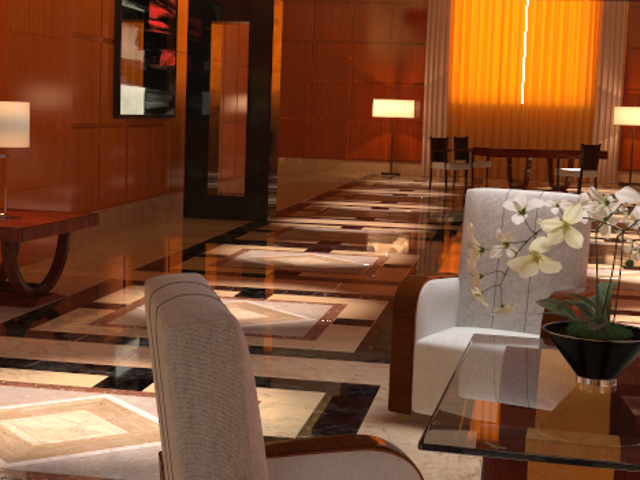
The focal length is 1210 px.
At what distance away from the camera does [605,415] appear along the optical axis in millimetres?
3303

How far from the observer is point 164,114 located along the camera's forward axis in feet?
43.5

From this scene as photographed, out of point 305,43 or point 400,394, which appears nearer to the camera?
point 400,394

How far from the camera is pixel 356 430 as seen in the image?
491 centimetres

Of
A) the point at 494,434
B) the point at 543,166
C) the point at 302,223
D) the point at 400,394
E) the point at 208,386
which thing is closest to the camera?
the point at 208,386

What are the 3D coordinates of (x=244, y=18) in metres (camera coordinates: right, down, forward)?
(-0.85, -2.46, 13.45)

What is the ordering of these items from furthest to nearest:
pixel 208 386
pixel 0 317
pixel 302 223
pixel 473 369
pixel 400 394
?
pixel 302 223 → pixel 0 317 → pixel 400 394 → pixel 473 369 → pixel 208 386

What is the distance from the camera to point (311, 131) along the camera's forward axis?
25180mm

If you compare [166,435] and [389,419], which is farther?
[389,419]

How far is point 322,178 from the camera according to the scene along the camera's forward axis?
22.6 metres

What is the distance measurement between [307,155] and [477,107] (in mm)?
3635

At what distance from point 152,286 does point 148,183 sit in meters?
10.8

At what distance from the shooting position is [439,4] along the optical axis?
957 inches

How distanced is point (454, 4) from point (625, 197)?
21195 mm

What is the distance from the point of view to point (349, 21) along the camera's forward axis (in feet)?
81.4

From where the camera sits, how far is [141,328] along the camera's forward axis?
693 cm

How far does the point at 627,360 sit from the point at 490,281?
5.46ft

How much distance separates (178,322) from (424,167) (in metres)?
23.0

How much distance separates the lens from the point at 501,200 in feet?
17.3

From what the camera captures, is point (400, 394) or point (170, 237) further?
point (170, 237)

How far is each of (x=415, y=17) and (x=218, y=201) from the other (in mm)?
12022

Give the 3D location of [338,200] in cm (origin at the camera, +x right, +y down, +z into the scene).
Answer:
(26, -57, 1729)

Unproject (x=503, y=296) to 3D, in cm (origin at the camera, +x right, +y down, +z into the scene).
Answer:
(79, 24, 522)
